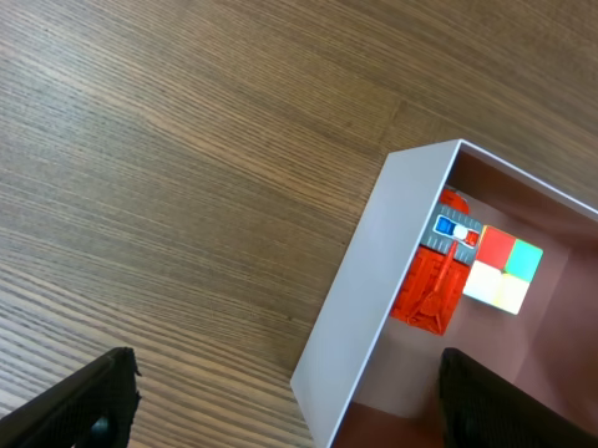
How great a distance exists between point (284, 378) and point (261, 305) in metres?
0.060

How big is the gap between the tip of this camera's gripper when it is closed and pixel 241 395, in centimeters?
22.6

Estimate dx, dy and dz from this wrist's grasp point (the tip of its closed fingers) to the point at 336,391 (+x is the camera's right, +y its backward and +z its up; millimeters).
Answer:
(24, -129, -59)

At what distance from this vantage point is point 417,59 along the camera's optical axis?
30.7cm

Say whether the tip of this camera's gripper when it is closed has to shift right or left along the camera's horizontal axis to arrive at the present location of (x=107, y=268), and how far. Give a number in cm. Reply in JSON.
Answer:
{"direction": "left", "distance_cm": 12.7}

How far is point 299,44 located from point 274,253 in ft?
0.494

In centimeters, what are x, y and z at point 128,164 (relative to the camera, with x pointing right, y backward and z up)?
(-11.5, -26.9, 4.0)

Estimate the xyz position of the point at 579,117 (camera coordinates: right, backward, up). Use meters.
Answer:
(0.234, -0.340, 0.089)

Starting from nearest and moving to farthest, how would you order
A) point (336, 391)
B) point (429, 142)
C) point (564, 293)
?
point (336, 391) < point (429, 142) < point (564, 293)

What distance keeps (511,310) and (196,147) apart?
24.3cm

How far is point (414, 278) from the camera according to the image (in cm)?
24.6

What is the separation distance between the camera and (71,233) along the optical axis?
0.868ft

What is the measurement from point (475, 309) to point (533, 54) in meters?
0.211

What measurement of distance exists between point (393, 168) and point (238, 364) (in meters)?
0.179

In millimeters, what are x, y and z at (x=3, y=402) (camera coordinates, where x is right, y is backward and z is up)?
(-199, -264, -120)

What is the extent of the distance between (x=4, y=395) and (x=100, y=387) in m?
0.259

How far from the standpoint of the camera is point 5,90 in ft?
0.822

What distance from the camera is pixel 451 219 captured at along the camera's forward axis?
246 millimetres

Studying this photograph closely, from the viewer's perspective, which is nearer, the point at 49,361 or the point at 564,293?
the point at 49,361

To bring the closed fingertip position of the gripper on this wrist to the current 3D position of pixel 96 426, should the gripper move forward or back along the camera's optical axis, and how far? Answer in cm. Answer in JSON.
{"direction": "back", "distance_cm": 1.8}

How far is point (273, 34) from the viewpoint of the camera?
0.929 feet

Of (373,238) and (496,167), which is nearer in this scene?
(496,167)

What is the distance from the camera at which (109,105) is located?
0.866ft

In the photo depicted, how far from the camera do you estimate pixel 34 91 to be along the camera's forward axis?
254 mm

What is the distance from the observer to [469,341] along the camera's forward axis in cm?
33.3

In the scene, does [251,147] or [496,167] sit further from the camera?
[251,147]

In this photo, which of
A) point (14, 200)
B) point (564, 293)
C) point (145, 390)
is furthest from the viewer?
point (564, 293)
